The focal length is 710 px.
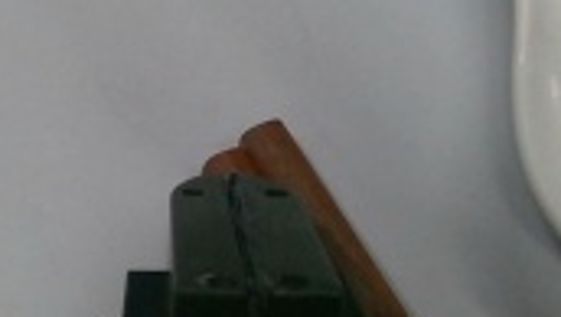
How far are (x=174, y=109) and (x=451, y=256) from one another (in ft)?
0.170

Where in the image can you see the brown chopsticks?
(291, 178)

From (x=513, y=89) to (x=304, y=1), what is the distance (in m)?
0.041

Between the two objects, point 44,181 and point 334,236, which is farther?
point 44,181

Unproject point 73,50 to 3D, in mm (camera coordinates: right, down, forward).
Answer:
(-39, -20, 129)

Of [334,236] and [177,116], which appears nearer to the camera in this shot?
[334,236]

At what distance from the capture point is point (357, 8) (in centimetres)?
13.7

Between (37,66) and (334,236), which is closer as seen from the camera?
(334,236)

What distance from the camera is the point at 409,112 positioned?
0.128 metres

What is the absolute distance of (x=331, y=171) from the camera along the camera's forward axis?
12.2cm

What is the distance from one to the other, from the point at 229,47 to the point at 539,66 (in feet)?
0.168

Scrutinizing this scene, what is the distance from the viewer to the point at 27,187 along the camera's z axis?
116mm

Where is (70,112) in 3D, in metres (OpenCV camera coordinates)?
(-0.038, -0.008, 0.123)

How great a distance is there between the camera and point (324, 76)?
0.130 m

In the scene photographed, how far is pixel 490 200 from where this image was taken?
0.398ft

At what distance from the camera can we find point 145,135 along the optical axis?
122 millimetres

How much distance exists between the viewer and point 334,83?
0.425 ft

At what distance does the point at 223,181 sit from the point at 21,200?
4.3 centimetres
